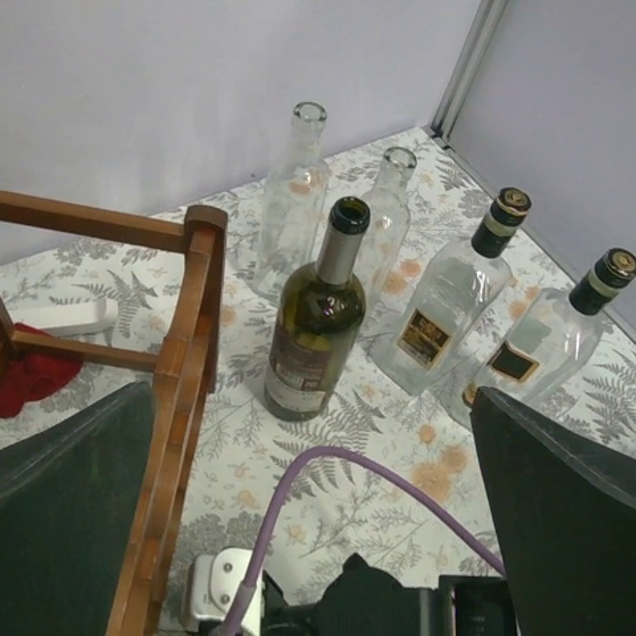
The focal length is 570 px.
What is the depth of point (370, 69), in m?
0.777
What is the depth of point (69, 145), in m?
0.599
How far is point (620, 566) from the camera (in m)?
0.077
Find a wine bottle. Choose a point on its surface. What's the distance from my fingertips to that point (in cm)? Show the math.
Where the fingertips would meet: at (315, 396), depth ≈ 14.9 cm
Wine bottle: at (322, 292), depth ≈ 45.5 cm
Ahead = object depth − fingertip depth = 45.5 − 14.9 = 30.6 cm
Right of the fingertips ≈ 0.1 cm
Down from the fingertips ≈ -4.4 cm
Straight-line distance = √(ahead² + right² + down²) = √(30.6² + 0.1² + (-4.4)²) = 30.9 cm
